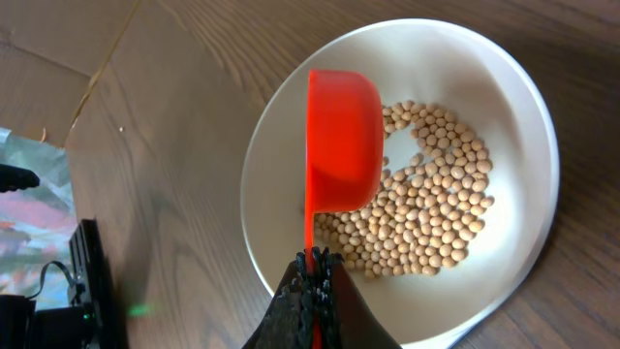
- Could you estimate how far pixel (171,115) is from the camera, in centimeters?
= 49.9
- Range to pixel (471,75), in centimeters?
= 15.7
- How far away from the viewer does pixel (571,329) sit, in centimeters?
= 17.6
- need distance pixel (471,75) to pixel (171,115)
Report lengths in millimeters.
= 455
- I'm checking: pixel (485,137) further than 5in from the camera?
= Yep.
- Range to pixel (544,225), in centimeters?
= 11.2
